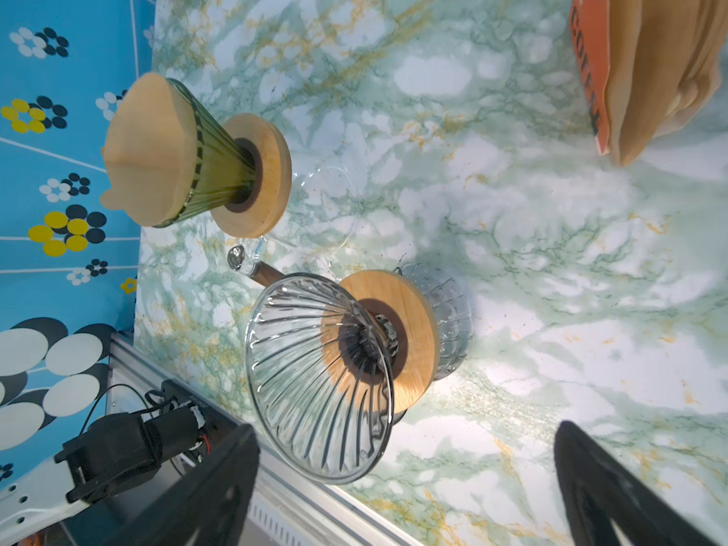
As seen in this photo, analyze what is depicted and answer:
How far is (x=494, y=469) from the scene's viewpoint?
0.284 metres

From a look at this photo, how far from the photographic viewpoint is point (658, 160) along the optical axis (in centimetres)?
20.1

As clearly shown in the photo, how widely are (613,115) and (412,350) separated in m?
0.202

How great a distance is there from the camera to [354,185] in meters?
0.359

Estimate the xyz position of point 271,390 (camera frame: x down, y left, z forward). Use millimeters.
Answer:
(71, 57, 210)

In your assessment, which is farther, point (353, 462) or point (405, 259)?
point (405, 259)

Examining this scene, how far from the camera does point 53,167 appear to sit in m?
0.598

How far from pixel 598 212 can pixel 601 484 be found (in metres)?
0.229

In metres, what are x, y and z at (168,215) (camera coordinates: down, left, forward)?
(-0.036, 0.124, 0.217)

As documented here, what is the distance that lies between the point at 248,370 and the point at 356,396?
75 mm

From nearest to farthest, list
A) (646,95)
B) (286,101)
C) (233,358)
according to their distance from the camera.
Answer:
1. (646,95)
2. (286,101)
3. (233,358)

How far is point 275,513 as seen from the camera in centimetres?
46.2

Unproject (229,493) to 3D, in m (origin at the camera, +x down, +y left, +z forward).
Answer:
(0.056, 0.035, 0.090)

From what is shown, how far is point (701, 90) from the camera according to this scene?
6.34 inches

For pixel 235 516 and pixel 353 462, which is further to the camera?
pixel 353 462

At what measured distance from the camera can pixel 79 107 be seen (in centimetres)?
60.4

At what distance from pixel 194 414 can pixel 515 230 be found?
54.7cm

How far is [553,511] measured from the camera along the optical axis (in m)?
0.256

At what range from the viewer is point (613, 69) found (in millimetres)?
160

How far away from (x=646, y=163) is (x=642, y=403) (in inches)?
6.99

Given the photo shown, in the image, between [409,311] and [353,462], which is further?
[409,311]

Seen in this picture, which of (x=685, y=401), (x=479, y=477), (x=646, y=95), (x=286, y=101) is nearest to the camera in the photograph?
(x=646, y=95)

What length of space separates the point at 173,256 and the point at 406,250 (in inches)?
17.85
